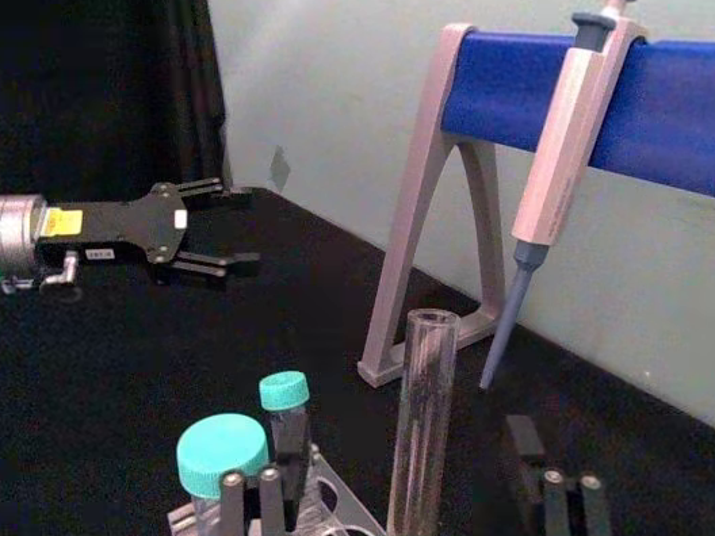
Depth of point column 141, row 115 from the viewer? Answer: 96.4 centimeters
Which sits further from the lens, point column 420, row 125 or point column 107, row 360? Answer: Point column 107, row 360
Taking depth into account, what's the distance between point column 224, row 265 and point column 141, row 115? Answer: 70.5 centimeters
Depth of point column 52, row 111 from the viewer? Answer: 88.8 centimeters
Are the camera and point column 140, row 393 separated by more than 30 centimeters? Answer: Yes
